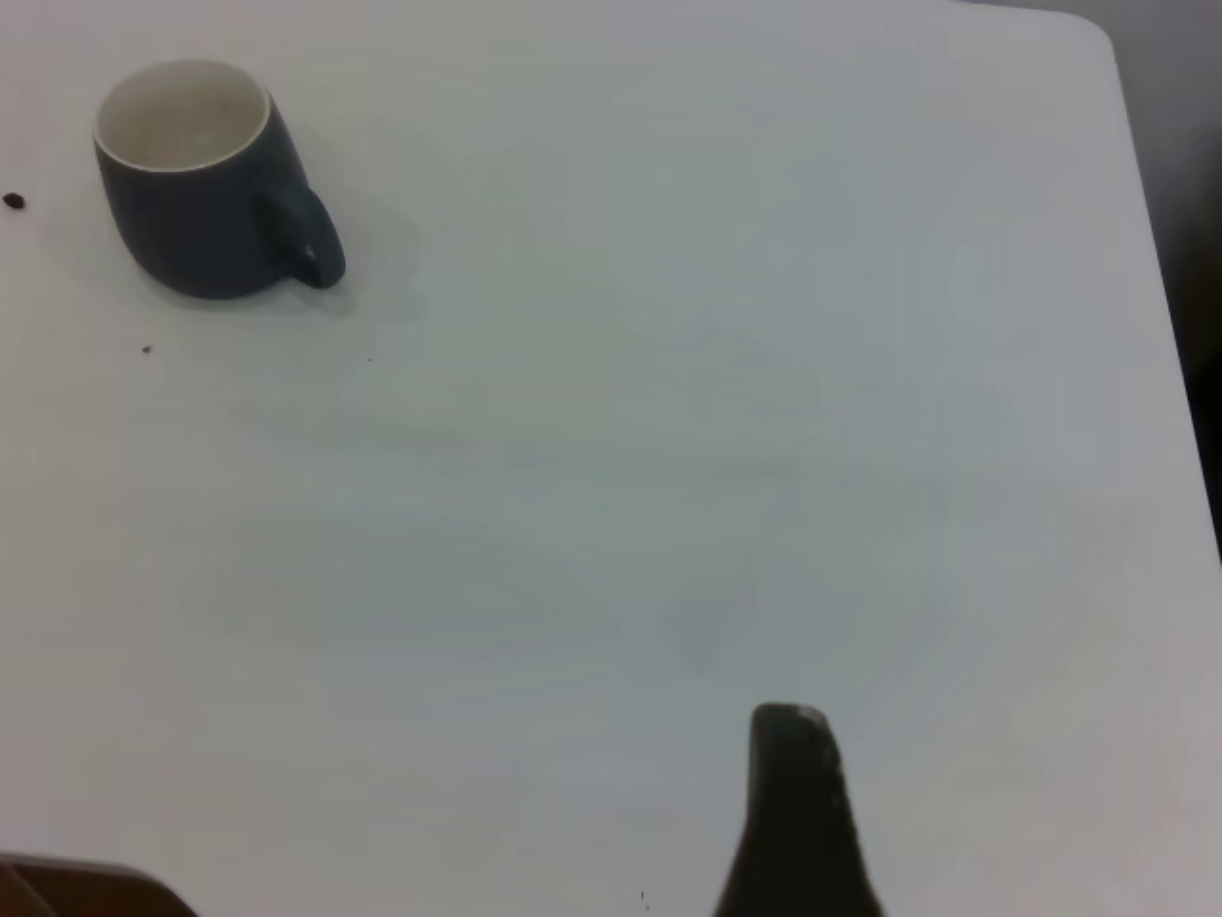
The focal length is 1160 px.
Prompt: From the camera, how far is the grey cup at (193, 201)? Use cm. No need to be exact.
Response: It's 53cm away.

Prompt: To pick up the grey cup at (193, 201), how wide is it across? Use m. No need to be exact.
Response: Best guess: 0.09m.

